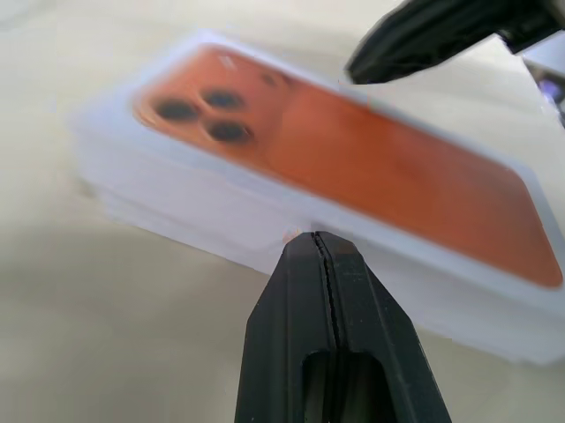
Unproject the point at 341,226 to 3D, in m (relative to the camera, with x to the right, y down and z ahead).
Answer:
(0.016, 0.004, 0.097)

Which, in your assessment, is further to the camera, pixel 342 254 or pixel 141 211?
pixel 141 211

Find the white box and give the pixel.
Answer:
(169,216)

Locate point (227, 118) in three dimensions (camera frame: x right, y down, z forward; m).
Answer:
(-0.018, -0.030, 0.112)

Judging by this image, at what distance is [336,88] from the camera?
0.148 metres

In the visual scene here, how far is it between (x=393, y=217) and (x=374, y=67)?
80mm

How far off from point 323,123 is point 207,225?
2.12 inches

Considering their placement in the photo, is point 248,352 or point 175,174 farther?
point 175,174

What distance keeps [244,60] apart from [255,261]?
0.270ft

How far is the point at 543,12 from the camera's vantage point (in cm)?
13.0

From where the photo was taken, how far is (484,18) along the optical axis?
13.2 cm

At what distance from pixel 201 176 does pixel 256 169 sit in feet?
0.051

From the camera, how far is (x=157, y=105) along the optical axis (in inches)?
4.26

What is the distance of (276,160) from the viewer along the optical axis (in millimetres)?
104

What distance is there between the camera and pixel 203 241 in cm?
11.7

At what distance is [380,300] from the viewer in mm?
66

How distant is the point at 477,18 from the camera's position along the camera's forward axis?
131 millimetres
